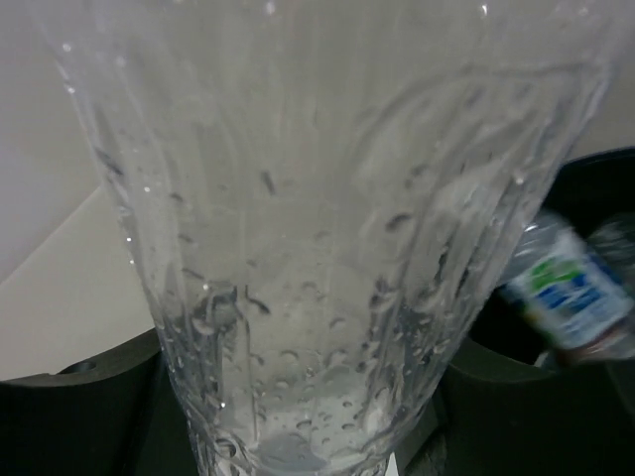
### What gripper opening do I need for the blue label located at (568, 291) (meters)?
0.062

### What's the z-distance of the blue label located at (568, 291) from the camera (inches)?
10.4

